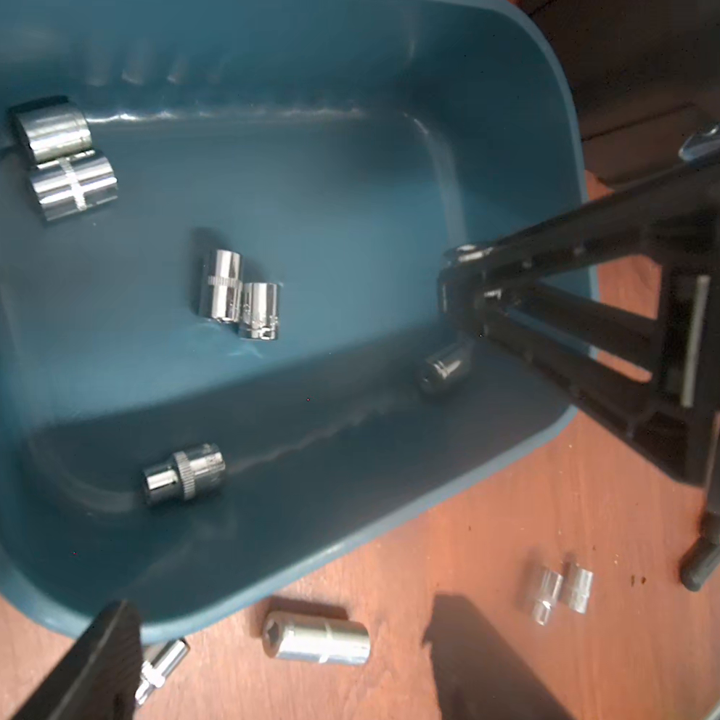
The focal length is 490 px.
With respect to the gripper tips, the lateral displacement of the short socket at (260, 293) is 0.5 inches left.
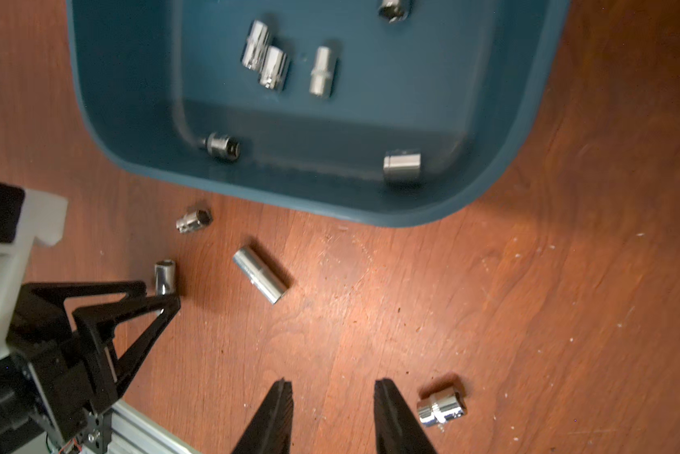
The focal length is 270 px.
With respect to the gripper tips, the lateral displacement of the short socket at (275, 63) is 1.6 inches left.
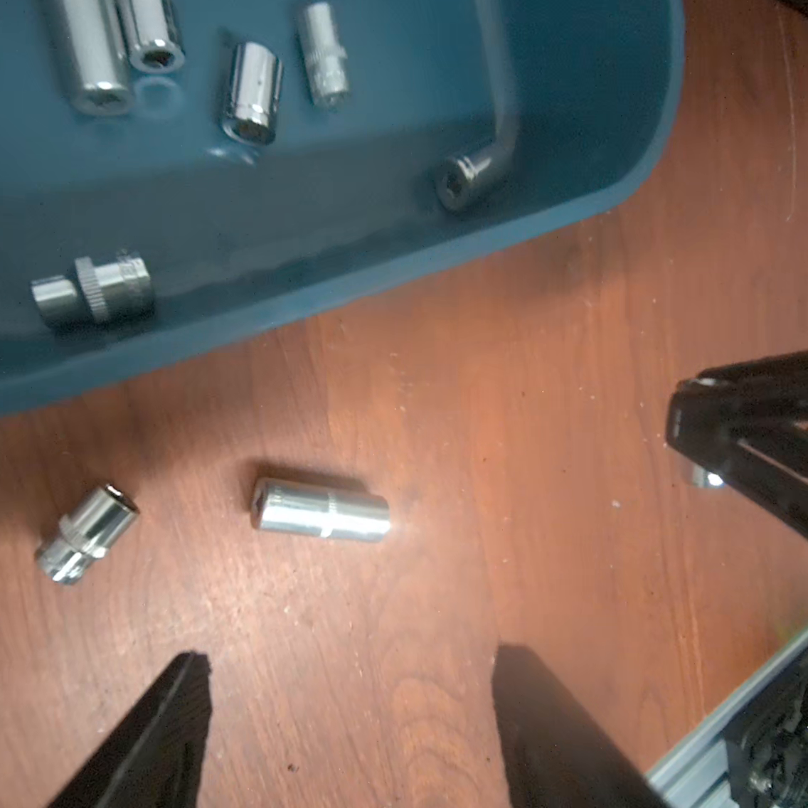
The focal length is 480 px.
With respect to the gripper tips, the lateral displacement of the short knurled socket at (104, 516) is 2.9 inches left.
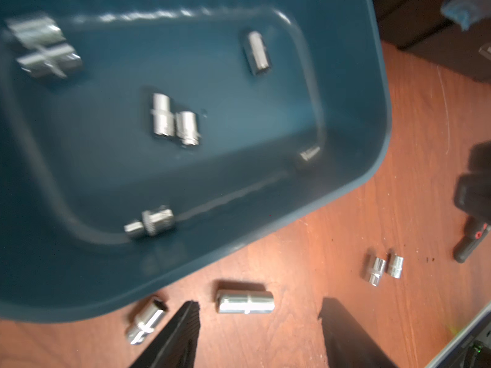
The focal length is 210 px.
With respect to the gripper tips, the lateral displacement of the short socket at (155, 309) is 2.9 inches left.
